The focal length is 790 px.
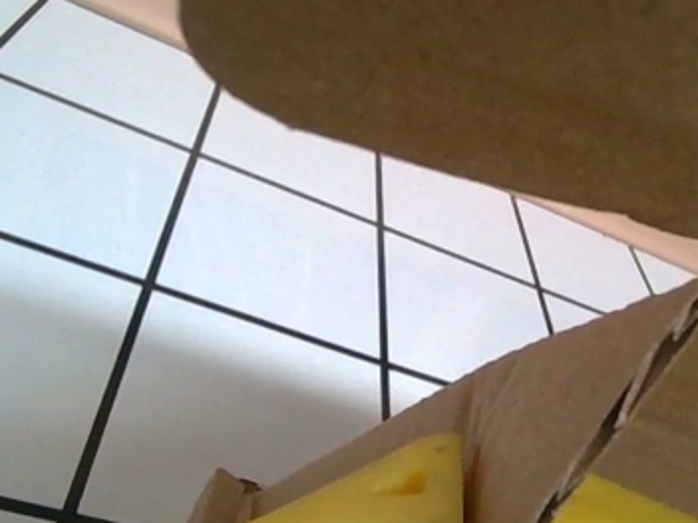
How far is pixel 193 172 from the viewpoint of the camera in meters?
0.38

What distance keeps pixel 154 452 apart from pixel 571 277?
0.29 metres

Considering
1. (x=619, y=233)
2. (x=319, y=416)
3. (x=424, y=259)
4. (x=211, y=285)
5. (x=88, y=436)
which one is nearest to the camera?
(x=88, y=436)

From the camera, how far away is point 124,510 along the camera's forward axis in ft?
0.79

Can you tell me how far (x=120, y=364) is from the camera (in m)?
0.28

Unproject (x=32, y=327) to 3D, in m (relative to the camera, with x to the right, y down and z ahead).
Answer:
(-0.102, 0.021, 0.273)

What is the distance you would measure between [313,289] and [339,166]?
11.3cm

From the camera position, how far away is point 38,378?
0.853 ft

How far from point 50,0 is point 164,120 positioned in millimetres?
106

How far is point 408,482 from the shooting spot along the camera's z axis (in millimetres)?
84

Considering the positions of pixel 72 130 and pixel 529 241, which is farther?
pixel 529 241

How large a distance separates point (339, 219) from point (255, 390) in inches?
5.08

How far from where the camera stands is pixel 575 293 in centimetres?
45.5

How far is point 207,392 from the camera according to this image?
0.28 m

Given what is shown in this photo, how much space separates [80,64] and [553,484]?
1.271ft

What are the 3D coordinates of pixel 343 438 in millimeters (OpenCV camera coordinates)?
(-1, 64, 294)

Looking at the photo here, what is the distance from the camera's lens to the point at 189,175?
0.37m

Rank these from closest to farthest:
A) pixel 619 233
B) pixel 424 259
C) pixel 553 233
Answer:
1. pixel 424 259
2. pixel 553 233
3. pixel 619 233

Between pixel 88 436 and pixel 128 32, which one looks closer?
pixel 88 436

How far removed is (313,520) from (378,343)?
0.27 meters

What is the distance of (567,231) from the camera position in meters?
0.51

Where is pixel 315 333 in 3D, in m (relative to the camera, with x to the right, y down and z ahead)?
(-0.013, 0.029, 0.330)

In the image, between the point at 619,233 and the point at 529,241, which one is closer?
the point at 529,241
